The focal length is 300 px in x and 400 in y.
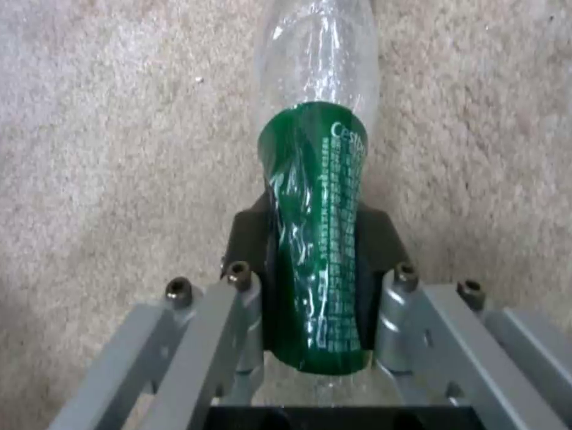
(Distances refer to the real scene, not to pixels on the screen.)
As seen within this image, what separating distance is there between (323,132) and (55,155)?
18.9 cm

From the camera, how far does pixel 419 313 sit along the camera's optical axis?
78mm

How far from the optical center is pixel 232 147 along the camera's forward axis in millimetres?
168

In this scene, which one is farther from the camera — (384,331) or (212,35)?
(212,35)

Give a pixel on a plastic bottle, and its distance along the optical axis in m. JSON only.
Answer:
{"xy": [314, 229], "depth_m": 0.095}

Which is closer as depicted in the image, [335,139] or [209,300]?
[209,300]

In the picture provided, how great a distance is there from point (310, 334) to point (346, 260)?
21mm

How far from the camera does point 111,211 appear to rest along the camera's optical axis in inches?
6.95

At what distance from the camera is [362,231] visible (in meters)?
0.10

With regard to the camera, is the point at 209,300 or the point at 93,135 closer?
the point at 209,300

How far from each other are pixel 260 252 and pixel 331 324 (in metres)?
0.03

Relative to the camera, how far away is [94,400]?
0.06 metres

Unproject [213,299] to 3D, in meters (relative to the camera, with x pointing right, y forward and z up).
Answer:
(-0.019, 0.076, -0.016)

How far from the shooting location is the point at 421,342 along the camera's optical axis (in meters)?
0.08

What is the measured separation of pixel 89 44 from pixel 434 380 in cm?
24.2

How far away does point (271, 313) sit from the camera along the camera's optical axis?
94mm

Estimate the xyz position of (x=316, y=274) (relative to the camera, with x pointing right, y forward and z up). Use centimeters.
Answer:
(0.9, 9.3, -1.4)

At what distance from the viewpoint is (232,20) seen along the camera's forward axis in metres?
0.18
